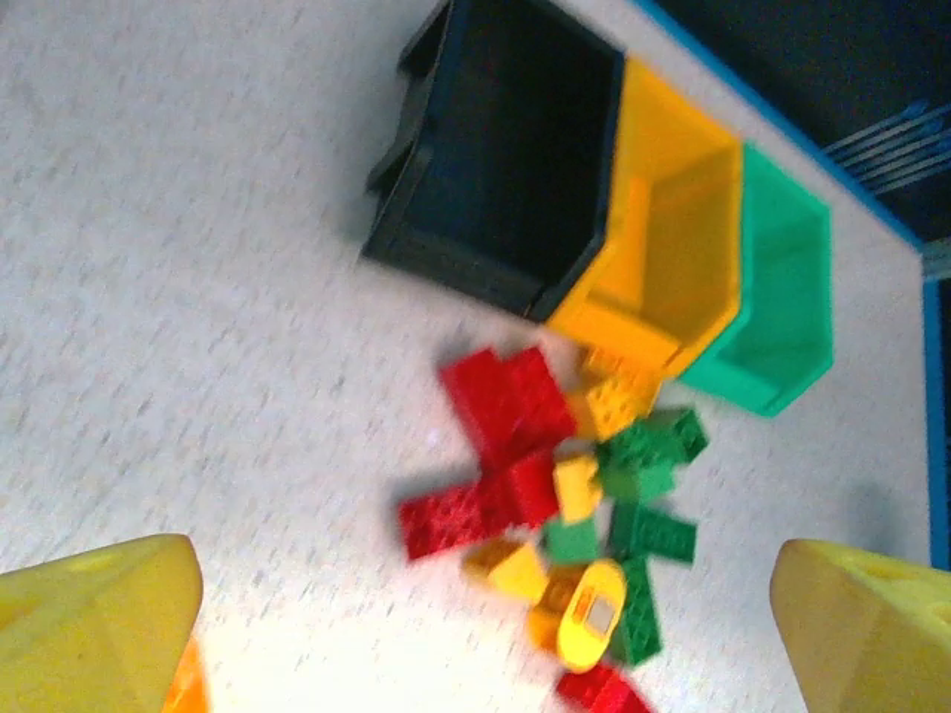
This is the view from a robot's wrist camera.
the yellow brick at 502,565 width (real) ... 1 inch
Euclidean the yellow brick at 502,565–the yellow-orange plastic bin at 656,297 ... 9 inches
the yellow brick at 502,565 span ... 2 inches
